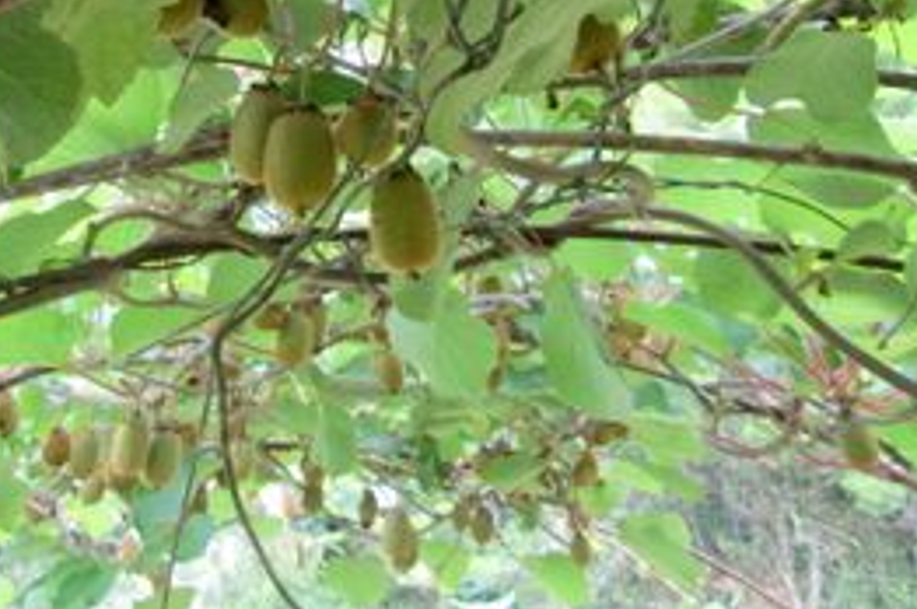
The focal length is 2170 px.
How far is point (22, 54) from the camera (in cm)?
101.3
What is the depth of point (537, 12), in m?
0.97
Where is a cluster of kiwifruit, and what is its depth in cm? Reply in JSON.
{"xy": [313, 169], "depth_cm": 110.6}
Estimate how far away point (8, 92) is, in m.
1.02
